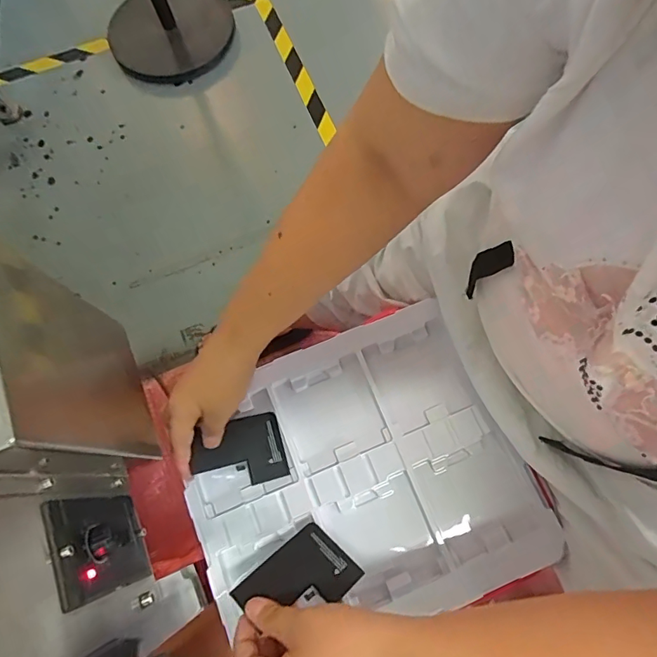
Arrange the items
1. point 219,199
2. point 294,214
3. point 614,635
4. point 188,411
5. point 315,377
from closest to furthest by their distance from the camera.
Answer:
point 614,635 < point 294,214 < point 188,411 < point 315,377 < point 219,199

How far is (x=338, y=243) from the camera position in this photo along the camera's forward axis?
34.4 cm

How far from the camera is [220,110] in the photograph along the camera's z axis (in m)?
1.23

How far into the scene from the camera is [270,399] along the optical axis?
485 mm

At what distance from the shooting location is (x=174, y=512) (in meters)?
0.86

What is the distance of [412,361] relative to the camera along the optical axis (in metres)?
0.49

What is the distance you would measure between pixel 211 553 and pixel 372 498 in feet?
0.52

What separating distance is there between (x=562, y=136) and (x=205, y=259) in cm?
98.8

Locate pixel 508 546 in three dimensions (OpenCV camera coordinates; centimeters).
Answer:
(16.9, 20.4, 42.1)

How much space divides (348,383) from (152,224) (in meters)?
0.86

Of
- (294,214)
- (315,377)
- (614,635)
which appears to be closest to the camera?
(614,635)

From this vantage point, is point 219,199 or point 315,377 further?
point 219,199

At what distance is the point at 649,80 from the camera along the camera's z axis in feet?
0.52

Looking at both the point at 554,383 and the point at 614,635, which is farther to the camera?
the point at 554,383

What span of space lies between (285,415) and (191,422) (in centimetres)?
10.4

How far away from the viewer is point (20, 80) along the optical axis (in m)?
1.28

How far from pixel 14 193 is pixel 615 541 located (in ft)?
4.55

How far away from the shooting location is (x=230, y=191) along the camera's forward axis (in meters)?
1.17

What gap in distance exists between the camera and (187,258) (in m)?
1.11

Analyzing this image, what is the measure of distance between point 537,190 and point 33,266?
3.784 feet

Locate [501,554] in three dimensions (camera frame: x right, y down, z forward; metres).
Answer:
(0.161, 0.210, 0.420)

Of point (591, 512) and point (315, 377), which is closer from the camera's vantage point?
point (591, 512)

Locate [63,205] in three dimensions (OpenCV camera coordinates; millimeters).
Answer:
(-638, -297, 1173)
